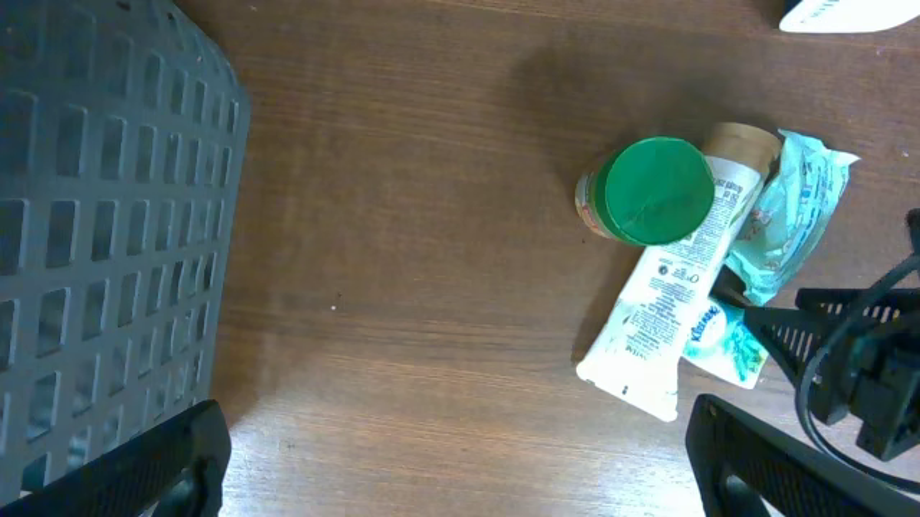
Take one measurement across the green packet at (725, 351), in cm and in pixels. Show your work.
Real size ~ 4.6 cm
Edge pixels: (714, 375), (742, 318)
Apparent size = sqrt((742 - 714)**2 + (375 - 318)**2) = 64 px
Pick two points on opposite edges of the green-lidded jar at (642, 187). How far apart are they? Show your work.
Real size ~ 6.3 cm
Edge pixels: (620, 152), (677, 240)
Apparent size = sqrt((677 - 620)**2 + (240 - 152)**2) = 105 px
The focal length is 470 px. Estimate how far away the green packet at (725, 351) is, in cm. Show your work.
Depth = focal length * real size / apparent size = 470 * 4.6 / 64 = 33.8 cm
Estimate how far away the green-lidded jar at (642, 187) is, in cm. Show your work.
Depth = focal length * real size / apparent size = 470 * 6.3 / 105 = 28.2 cm
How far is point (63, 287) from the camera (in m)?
0.18
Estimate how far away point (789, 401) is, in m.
0.37
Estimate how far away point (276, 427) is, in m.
0.39
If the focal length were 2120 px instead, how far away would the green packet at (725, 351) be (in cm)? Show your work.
Depth = focal length * real size / apparent size = 2120 * 4.6 / 64 = 152.4 cm
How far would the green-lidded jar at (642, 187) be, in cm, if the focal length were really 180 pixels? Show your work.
Depth = focal length * real size / apparent size = 180 * 6.3 / 105 = 10.8 cm
